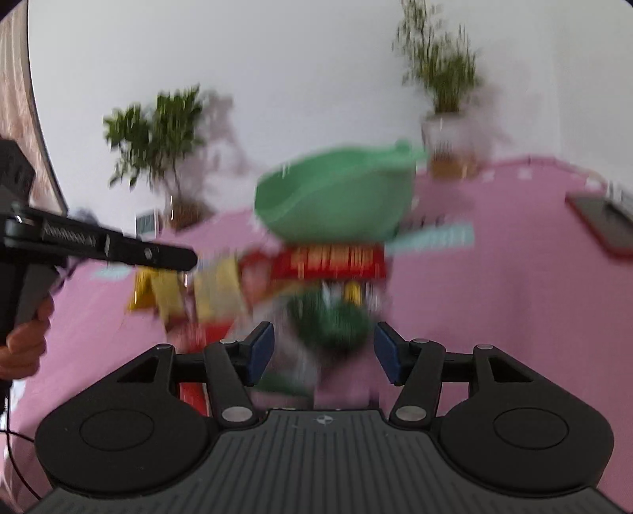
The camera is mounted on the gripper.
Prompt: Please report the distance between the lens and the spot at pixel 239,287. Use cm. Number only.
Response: 27.3

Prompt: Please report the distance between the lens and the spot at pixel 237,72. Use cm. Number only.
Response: 49.4

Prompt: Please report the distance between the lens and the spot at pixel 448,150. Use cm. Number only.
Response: 44.0

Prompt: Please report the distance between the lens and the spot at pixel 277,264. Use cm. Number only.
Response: 28.2

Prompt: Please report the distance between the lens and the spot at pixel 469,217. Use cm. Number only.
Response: 33.8

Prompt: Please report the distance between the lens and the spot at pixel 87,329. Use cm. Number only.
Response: 35.2

